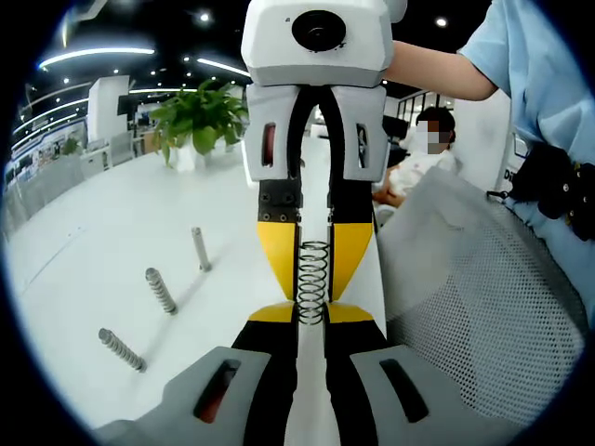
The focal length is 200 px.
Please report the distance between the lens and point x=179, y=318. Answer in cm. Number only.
15.4
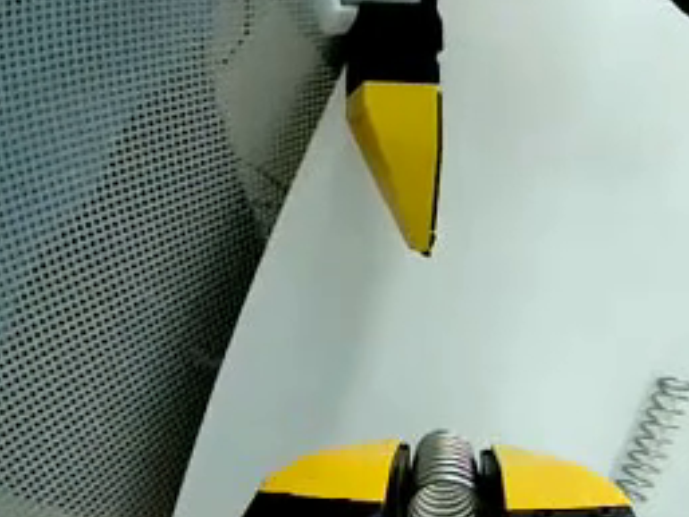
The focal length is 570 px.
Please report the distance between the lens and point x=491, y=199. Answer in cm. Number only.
23.8
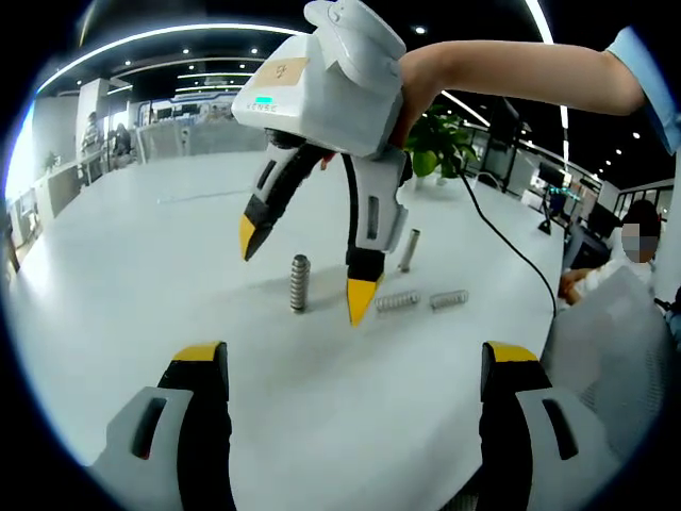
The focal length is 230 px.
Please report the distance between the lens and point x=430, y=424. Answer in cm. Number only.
12.3
